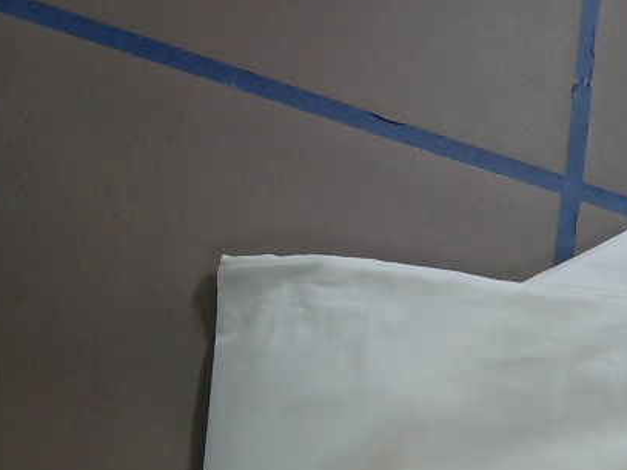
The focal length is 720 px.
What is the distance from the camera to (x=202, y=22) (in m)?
0.325

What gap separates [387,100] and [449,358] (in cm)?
12.1

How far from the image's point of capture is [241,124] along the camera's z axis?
1.026ft

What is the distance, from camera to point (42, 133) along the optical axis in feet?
0.970

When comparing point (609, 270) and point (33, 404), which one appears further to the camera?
point (609, 270)

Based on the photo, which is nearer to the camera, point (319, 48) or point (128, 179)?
point (128, 179)

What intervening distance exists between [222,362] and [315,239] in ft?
0.212

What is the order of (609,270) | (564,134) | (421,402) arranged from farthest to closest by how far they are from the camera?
(564,134) → (609,270) → (421,402)

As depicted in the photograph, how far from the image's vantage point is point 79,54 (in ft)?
1.013

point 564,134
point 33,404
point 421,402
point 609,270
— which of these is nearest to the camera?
point 33,404

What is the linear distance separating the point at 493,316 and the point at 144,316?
0.466ft

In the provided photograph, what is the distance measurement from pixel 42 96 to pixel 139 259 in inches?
3.09

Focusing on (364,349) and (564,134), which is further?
(564,134)

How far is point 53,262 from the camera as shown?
0.281 meters

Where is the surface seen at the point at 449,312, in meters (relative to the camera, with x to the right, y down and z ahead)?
(0.057, 0.032, 0.296)

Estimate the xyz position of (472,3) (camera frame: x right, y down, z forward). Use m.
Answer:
(0.079, -0.115, 0.355)

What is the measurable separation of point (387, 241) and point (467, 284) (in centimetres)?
3.9

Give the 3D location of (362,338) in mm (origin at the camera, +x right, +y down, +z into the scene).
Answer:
(20, 42, 288)

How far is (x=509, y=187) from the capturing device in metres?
0.328

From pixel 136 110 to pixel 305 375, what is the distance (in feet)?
0.427

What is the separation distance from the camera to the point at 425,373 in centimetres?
28.9

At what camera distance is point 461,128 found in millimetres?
333

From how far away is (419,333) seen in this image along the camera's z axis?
292 millimetres
